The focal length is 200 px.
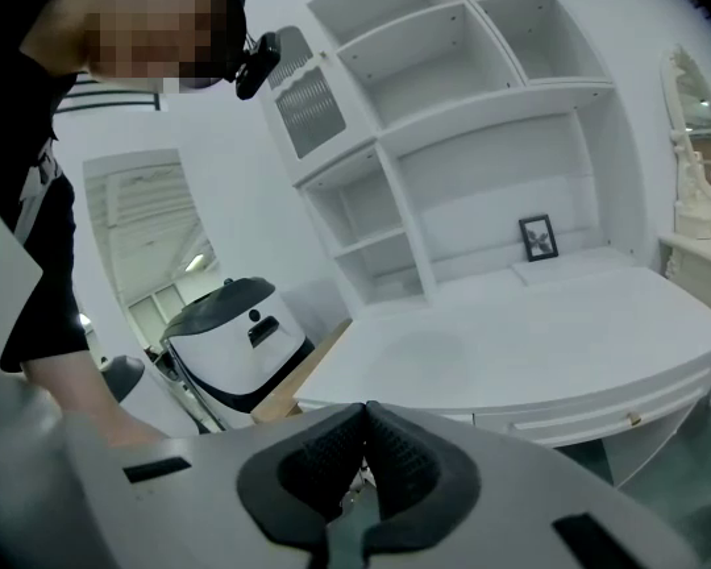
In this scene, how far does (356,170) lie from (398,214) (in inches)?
9.19

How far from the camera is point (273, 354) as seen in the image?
2.699 feet

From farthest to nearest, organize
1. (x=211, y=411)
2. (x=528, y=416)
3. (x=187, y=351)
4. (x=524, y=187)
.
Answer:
(x=211, y=411), (x=187, y=351), (x=524, y=187), (x=528, y=416)

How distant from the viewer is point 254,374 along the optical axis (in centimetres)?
71.4

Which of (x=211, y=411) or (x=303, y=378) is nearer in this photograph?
(x=303, y=378)

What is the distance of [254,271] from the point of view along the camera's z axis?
130.2 cm

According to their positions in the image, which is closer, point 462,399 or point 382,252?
point 462,399

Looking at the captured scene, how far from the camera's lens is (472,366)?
325 millimetres

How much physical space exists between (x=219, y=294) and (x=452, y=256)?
95.7cm

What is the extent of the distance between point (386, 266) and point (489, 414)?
70.6 cm

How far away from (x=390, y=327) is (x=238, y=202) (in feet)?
3.962

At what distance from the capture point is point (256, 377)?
71.2cm

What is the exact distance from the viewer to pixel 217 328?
66.0 centimetres

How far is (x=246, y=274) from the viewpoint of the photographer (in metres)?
1.350

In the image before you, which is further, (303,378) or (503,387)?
(303,378)

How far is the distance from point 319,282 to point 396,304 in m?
0.514

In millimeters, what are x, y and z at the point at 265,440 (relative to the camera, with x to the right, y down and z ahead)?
(-36, 60, 61)

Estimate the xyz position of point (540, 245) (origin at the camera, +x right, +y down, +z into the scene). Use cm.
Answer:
(67.6, -15.9, 56.6)

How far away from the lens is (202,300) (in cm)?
72.8

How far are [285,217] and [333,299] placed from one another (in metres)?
0.520

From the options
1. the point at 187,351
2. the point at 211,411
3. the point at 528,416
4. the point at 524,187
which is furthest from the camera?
the point at 211,411

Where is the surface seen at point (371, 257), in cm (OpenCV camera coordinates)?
(7.4, -12.2, 89.0)

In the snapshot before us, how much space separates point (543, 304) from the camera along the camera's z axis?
381 millimetres
